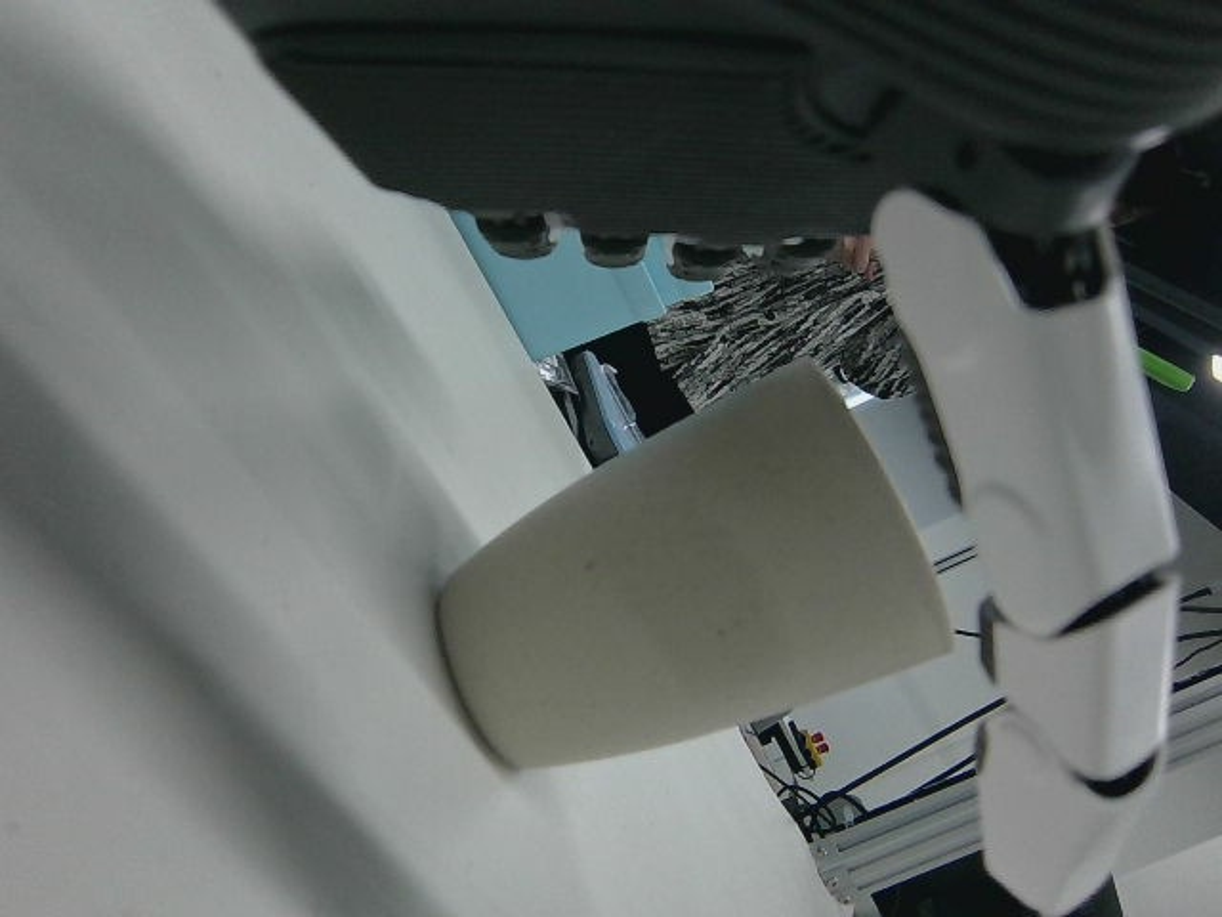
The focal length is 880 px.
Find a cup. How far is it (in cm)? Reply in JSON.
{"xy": [707, 595], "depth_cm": 18.1}
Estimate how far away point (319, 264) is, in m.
0.248
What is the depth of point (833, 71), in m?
0.070
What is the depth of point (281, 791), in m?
0.127
